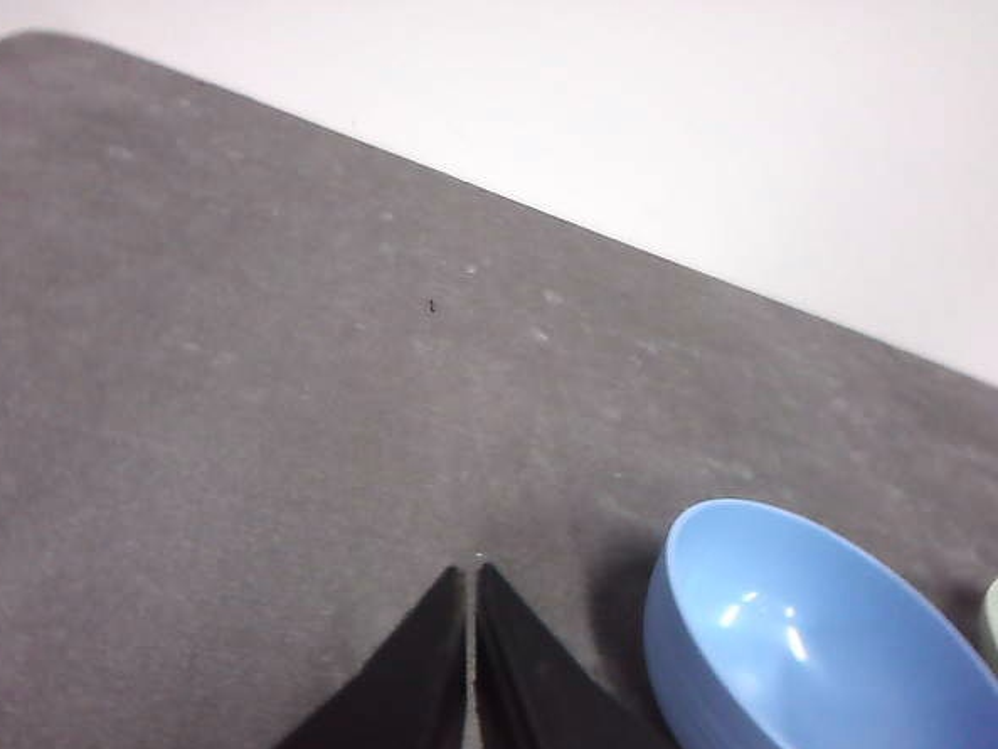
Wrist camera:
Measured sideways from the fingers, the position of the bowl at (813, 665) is 5 in to the right.
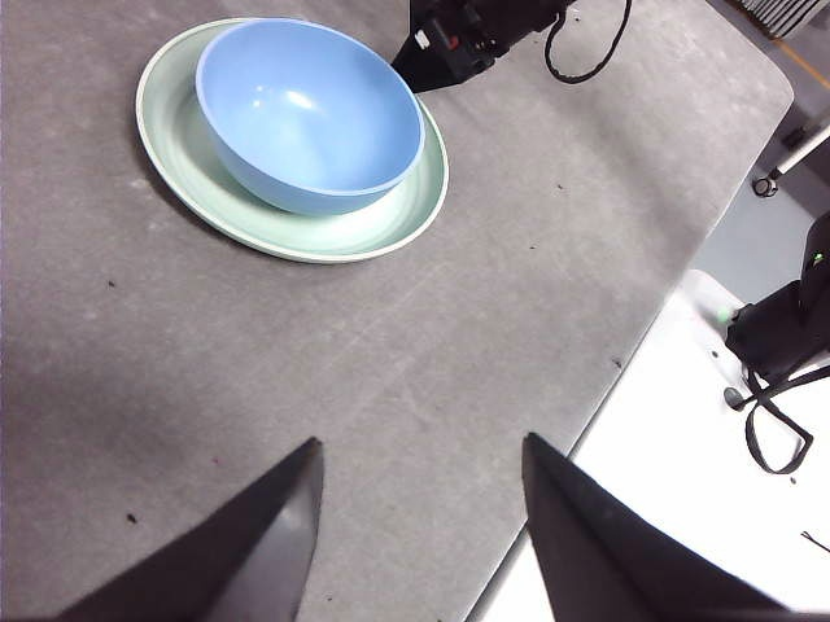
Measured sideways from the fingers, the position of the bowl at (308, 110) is 3 in to the left.
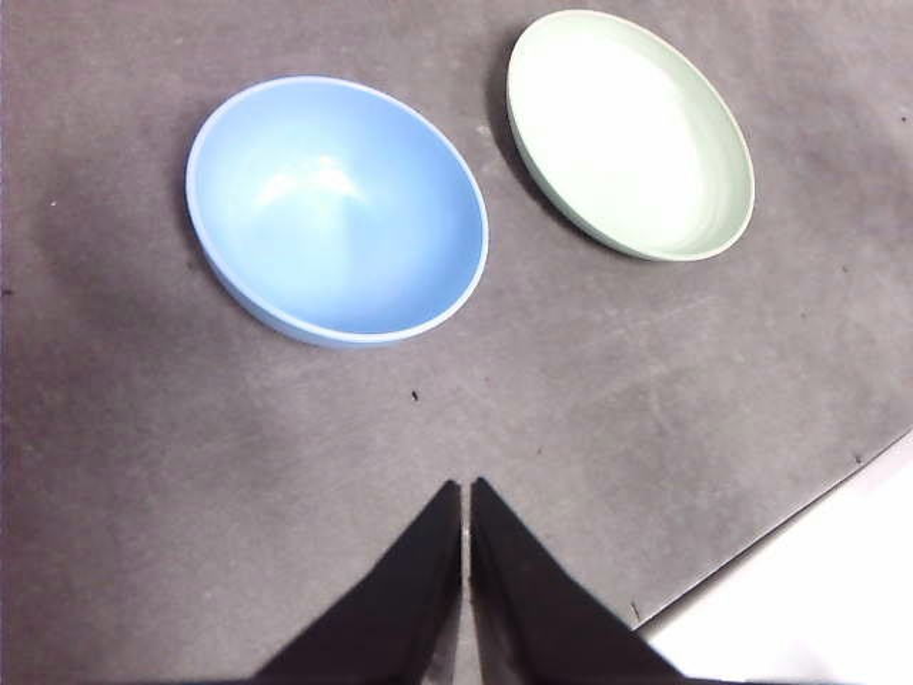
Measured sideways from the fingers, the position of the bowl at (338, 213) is 3 in to the left.
